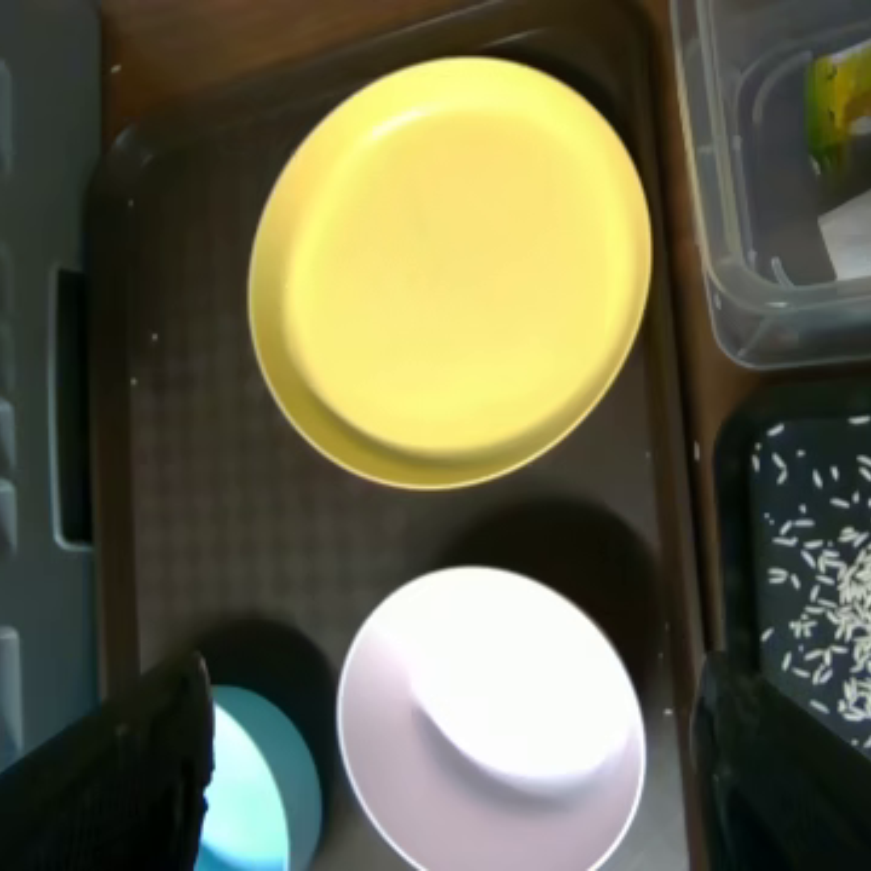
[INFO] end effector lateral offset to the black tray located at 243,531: left by 10 cm
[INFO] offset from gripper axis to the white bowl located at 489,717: right by 2 cm, down by 17 cm
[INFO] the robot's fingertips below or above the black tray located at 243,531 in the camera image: below
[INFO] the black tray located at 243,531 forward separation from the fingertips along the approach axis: 26 cm
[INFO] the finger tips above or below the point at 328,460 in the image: below
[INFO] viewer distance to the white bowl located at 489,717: 33 cm
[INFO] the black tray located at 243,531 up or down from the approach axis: down
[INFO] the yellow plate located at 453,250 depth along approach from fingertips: 28 cm
